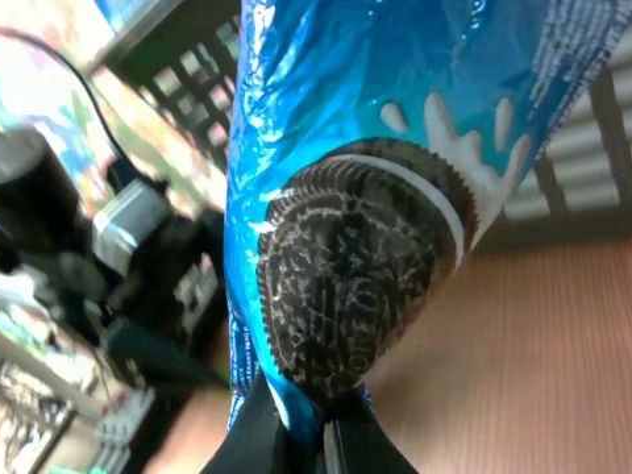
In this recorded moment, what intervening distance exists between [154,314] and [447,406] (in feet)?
0.690

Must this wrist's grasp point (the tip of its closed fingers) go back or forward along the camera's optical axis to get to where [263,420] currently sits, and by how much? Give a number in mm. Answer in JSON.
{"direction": "back", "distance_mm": 28}

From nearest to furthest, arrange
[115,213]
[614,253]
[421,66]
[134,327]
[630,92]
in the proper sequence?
[421,66], [630,92], [115,213], [134,327], [614,253]

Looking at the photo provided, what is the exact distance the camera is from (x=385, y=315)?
6.9cm

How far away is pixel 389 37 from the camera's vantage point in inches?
2.49

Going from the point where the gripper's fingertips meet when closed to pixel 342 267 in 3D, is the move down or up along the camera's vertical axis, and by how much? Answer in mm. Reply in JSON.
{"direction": "up", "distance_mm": 30}

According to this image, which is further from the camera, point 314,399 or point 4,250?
point 4,250

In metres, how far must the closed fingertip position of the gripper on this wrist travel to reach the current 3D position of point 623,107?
0.213

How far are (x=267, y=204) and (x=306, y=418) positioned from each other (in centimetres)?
3.6

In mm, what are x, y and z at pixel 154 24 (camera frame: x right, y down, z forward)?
(-100, -131, 257)

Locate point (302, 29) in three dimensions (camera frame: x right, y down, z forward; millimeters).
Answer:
(-2, -31, 64)

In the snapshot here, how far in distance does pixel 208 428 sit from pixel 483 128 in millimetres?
383

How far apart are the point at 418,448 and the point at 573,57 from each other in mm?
252

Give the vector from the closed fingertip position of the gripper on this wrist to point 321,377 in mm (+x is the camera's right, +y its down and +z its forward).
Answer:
(6, -11, -24)

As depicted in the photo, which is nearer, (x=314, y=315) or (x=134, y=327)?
(x=314, y=315)

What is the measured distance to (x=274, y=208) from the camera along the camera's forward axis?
6.9 cm

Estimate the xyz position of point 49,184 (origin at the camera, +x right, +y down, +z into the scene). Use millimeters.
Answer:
(-179, -35, 276)

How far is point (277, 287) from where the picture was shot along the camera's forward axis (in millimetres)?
69

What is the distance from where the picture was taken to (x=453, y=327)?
1.021ft

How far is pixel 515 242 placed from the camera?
0.313m

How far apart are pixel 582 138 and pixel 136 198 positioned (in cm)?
24.4

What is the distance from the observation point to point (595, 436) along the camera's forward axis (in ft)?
0.716

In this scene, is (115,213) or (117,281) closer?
(115,213)

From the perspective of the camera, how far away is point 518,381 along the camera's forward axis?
0.848 feet

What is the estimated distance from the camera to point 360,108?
65 mm

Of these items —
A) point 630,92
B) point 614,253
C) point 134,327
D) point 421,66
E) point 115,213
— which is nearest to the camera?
point 421,66

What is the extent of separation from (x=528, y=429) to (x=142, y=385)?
0.236 meters
